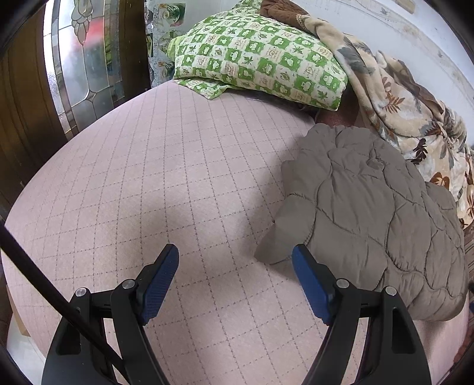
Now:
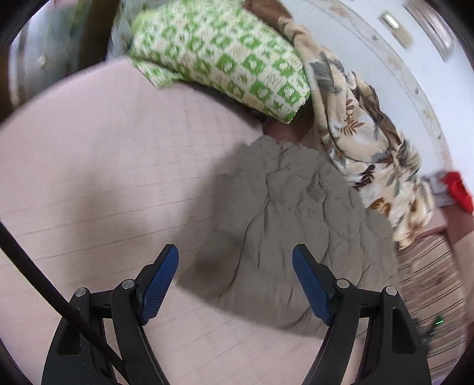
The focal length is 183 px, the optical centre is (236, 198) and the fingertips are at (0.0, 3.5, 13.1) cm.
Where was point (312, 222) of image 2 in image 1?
[376, 186]
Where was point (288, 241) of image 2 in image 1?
[358, 201]
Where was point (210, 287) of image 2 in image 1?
[286, 260]
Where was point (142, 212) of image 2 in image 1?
[216, 198]
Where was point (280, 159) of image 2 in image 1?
[337, 141]
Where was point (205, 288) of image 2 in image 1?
[282, 262]
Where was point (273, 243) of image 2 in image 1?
[344, 202]
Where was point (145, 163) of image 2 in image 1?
[213, 160]
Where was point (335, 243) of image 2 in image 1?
[401, 204]
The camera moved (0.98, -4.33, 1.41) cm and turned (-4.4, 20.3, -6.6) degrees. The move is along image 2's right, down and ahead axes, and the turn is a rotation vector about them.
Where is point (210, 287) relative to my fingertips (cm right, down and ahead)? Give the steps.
In image 1: (286, 260)
Lens distortion: too large to triangulate
Depth by eye: about 16.2 cm
Right of the camera: about -2.5 cm
Down from the camera: about 8.7 cm
From the fingertips = (right, down, depth) - fingertips = (-2.5, 8.7, 16.2) - (0.0, 3.5, 13.1) = (-2.5, 5.2, 3.1) cm
Between the fingers? no
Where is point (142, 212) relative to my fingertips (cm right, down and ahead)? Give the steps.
In image 1: (216, 198)
Lens distortion: large, but it mostly cancels out here
With the camera's turn undone = (216, 198) rotated by (4.4, -20.3, 6.6) degrees = (146, 176)
Parallax in y = 176 - 212 = -36 px
Pixels from centre = 176 - 198 = -22 px
Depth = (focal length * move down - pixels from centre * move ahead) / parallax = (183 * (-4.33) - (-22) * 1.41) / (-36) = (-792.39 - (-31.02)) / (-36) = -761.37 / (-36) = 21.1 cm
Right of the camera: about -12.0 cm
Down from the camera: about 1.8 cm
From the fingertips = (right, down, depth) - fingertips = (-12.0, 1.8, 21.1) - (0.0, 3.5, 13.1) = (-12.0, -1.7, 8.0) cm
Between the fingers? no
